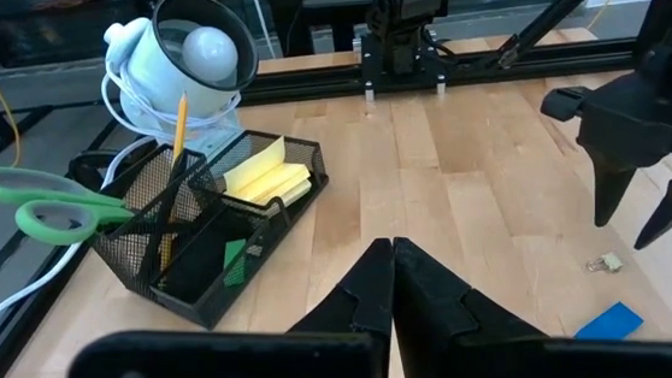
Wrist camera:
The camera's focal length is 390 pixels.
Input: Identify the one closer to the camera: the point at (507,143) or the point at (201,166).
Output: the point at (201,166)
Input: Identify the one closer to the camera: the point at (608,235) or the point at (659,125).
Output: the point at (659,125)
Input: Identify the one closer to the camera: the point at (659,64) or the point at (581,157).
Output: the point at (659,64)
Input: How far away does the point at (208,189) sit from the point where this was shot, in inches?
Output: 15.1 inches
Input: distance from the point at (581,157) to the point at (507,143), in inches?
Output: 3.2 inches
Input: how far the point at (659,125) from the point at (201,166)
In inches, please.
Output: 13.3 inches
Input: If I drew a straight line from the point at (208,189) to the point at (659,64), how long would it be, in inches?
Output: 14.5 inches
